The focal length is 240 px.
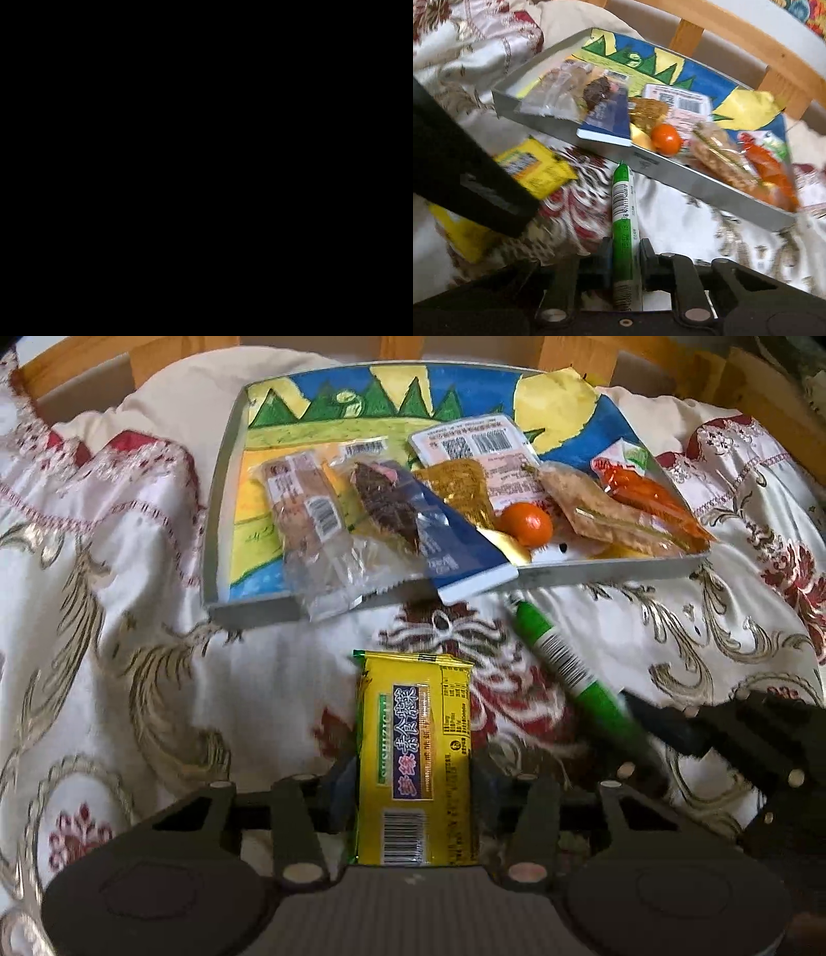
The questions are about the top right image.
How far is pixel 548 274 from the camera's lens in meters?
0.082

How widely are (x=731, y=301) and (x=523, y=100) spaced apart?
0.750 ft

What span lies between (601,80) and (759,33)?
1.055 feet

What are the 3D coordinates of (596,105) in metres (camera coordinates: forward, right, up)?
(0.232, -0.022, 0.060)

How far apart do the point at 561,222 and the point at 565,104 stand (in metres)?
0.108

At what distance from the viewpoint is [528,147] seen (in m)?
0.195

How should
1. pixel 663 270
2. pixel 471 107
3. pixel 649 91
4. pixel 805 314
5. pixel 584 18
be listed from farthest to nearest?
1. pixel 584 18
2. pixel 649 91
3. pixel 471 107
4. pixel 663 270
5. pixel 805 314

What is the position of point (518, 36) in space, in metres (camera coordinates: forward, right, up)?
(0.287, -0.141, 0.185)

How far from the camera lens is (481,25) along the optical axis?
28.3 cm

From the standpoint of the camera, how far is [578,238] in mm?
172

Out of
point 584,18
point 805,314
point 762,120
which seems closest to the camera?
point 805,314

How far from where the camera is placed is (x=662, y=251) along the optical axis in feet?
0.589

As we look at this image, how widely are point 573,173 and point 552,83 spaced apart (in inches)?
4.24

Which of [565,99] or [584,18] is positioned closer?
[565,99]

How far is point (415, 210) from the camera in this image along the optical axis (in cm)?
13.1

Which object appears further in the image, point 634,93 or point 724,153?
point 634,93

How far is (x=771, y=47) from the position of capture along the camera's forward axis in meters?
0.355

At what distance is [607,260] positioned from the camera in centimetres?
10.2

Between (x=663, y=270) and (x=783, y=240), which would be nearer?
(x=663, y=270)

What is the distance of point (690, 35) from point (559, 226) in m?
0.405

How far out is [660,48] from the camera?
385 millimetres

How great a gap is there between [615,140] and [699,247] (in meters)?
0.114

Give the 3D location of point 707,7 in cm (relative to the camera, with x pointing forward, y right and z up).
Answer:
(35.5, 15.5, 29.4)
